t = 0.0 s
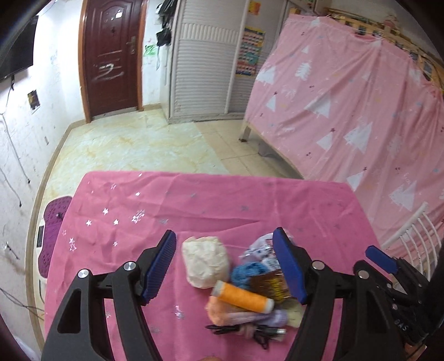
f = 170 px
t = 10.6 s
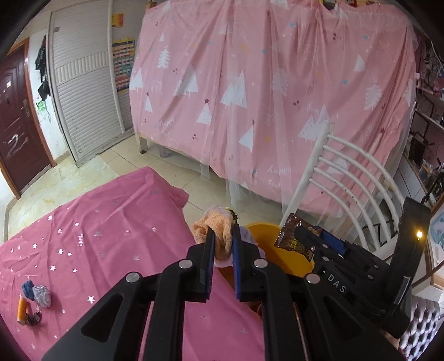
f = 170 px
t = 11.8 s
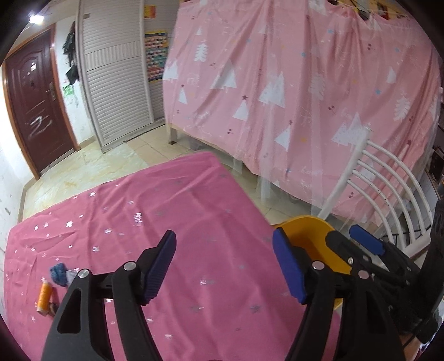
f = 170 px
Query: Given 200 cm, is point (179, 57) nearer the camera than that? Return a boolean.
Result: True
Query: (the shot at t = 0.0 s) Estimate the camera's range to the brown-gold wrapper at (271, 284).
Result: 14.0 cm
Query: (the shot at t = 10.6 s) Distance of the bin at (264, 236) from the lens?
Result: 39.4 cm
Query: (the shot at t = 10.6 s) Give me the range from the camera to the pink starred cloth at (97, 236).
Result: 20.1 cm
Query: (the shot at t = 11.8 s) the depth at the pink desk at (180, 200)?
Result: 24.9 cm
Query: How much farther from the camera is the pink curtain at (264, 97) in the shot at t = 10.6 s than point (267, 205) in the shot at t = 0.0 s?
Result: 52.1 cm
